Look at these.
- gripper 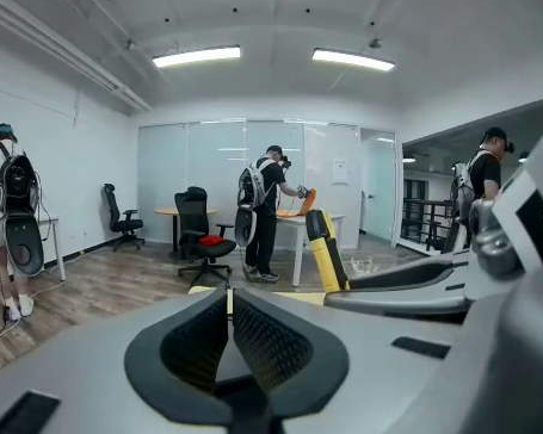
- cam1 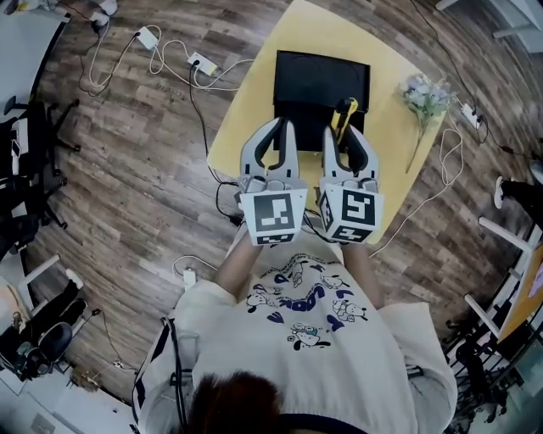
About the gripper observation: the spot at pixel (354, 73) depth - 3.29 m
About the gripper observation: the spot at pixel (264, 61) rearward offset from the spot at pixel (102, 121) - 0.89 m
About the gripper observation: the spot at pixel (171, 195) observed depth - 3.18 m
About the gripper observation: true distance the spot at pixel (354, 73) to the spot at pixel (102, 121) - 5.27 m
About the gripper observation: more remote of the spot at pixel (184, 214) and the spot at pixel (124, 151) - The spot at pixel (124, 151)
